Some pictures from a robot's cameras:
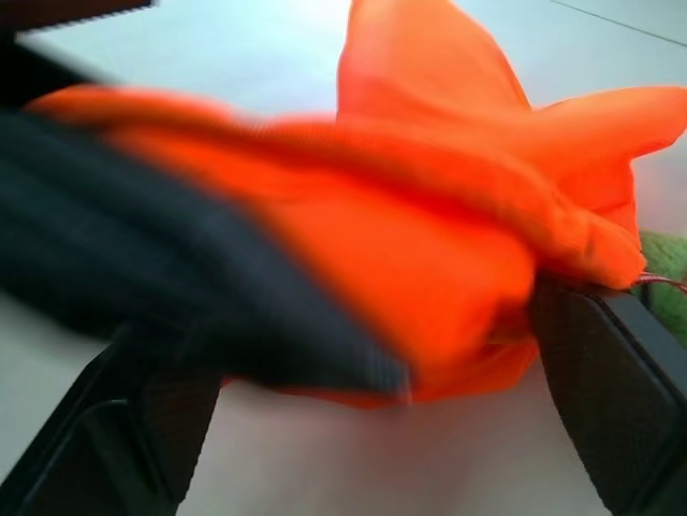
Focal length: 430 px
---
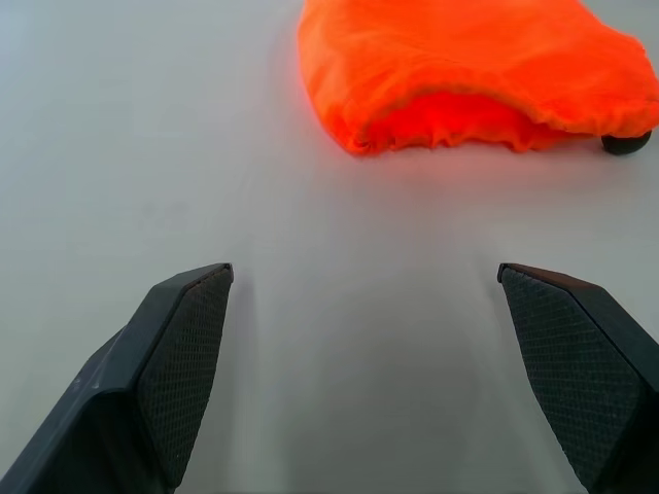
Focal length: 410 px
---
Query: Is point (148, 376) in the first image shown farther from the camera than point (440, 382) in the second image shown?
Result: No.
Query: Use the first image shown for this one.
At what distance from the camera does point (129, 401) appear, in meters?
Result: 0.059 m.
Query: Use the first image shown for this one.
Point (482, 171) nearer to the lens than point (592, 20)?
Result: Yes.
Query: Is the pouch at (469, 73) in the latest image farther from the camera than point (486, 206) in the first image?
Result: Yes.
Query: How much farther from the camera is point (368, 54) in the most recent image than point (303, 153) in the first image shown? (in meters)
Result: 0.077 m.
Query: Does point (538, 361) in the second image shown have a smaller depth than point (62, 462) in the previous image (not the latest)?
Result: No.
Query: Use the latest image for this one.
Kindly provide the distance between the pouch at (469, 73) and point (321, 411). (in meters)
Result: 0.113 m.
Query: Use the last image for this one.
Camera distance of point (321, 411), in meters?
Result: 0.096 m.
